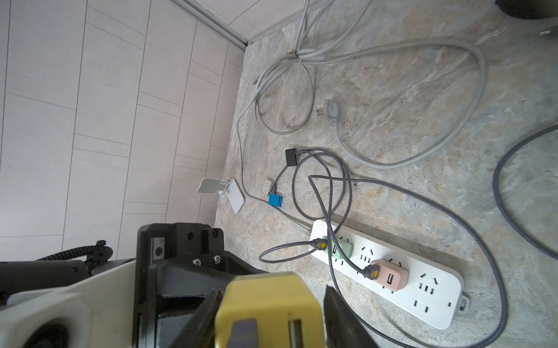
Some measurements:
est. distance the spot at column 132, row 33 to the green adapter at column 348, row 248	30.4 in
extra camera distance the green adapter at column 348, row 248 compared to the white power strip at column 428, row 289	2.9 in
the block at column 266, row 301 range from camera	2.9 in
